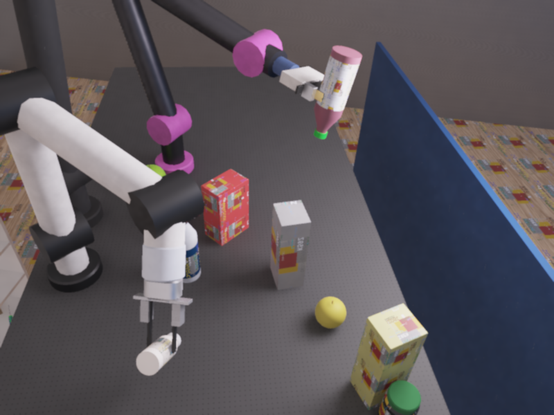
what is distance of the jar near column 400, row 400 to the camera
about 30.2 inches
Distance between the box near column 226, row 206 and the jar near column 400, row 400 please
about 22.7 inches
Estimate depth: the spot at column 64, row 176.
about 42.7 inches
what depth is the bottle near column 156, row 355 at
about 29.9 inches
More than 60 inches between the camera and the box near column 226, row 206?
no
